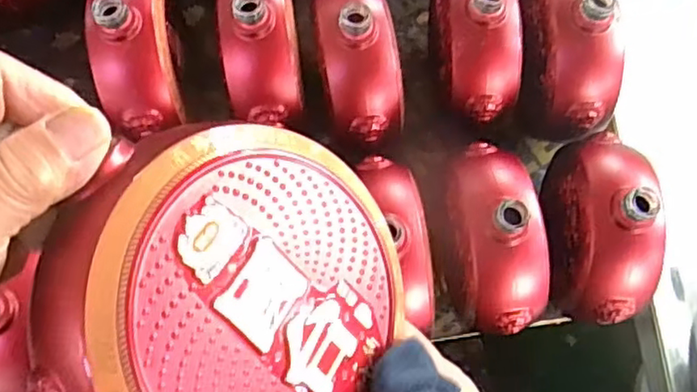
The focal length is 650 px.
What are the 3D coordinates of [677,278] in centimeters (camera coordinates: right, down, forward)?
(35.1, 8.8, 68.1)

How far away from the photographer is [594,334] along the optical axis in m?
1.155

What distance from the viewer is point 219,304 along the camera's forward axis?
215 mm

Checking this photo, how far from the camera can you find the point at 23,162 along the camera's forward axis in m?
0.196

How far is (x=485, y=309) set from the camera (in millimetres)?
454

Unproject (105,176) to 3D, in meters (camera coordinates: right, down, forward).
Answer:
(-0.080, -0.006, 0.216)

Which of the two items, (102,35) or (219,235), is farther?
(102,35)

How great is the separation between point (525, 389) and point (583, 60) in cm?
92.9

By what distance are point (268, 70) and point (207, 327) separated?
1.024 ft

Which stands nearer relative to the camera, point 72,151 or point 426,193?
point 72,151

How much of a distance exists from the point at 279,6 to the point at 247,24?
28 millimetres

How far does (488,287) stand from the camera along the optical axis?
44.9cm

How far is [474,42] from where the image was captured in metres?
0.482

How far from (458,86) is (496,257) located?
0.458 ft

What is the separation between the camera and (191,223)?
0.700 feet

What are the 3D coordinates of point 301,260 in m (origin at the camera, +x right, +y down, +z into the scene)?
(-0.017, 0.024, 0.239)

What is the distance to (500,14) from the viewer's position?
1.553ft

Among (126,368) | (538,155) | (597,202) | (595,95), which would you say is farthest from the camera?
(538,155)

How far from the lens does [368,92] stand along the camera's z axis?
49.7 cm

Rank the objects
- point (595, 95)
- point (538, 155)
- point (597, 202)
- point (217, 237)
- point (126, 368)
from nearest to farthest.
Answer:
point (126, 368) < point (217, 237) < point (597, 202) < point (595, 95) < point (538, 155)

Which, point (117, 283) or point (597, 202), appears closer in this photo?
point (117, 283)

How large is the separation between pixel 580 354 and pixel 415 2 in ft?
2.671

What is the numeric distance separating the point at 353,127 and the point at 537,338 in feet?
2.929
